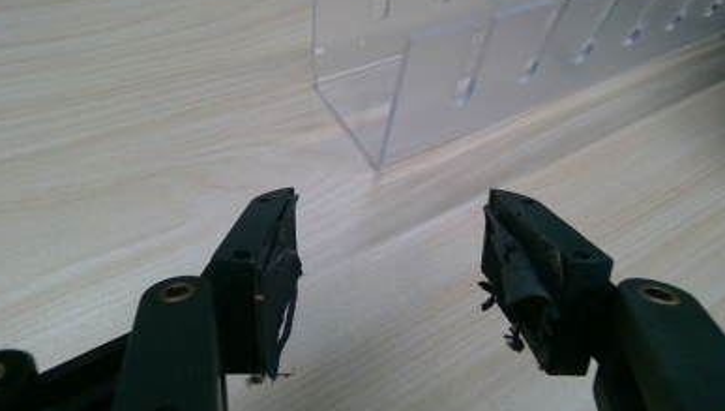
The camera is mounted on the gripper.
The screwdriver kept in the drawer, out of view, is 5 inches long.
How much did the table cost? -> The photo can't show what the table cost.
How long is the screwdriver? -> The screwdriver is 5 inches long.
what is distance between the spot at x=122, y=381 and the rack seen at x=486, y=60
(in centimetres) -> 15.5
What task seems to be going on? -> Possibly reaching toward a slotted holder
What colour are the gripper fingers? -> Black
